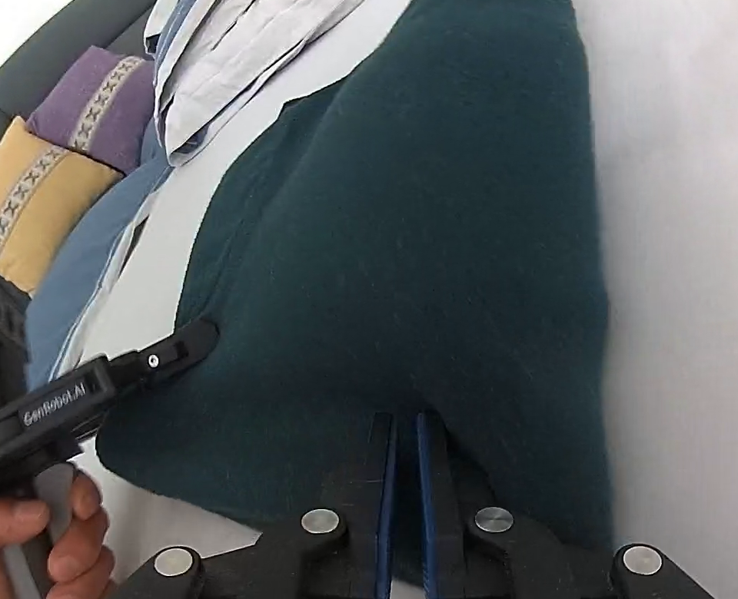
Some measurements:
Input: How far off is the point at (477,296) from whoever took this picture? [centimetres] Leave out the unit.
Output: 11
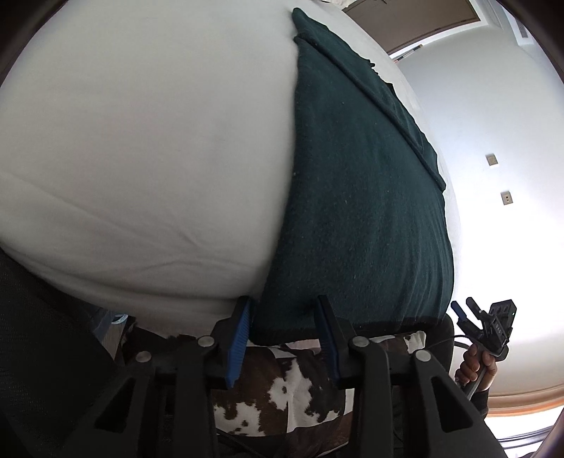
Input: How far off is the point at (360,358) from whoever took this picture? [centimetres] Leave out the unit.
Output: 7
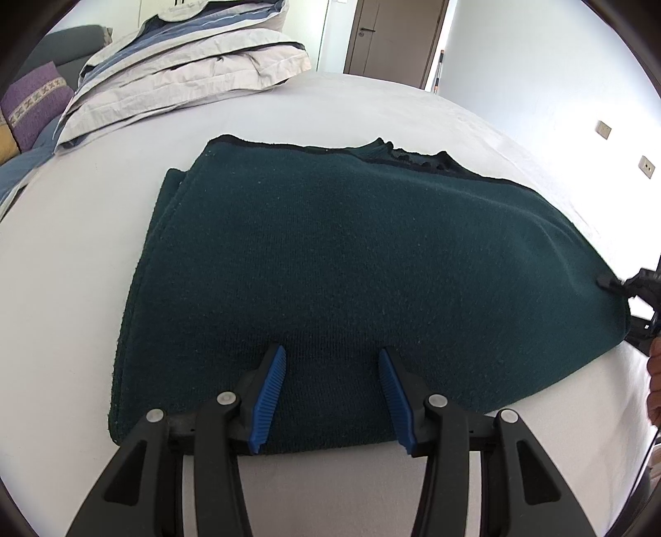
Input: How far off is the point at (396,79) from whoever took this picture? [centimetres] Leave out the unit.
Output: 202
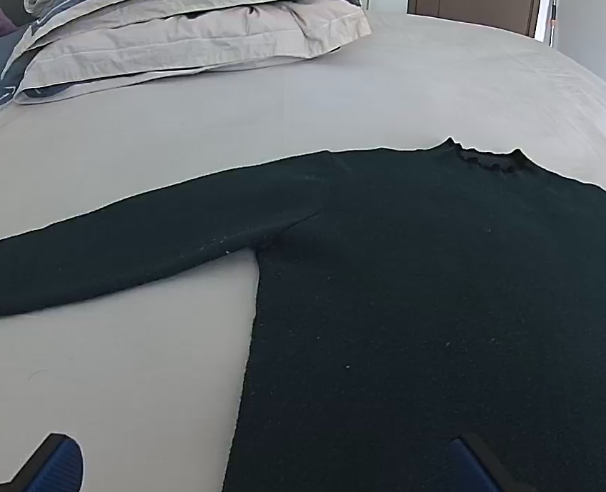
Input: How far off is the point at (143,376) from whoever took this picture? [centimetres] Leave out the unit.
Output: 27
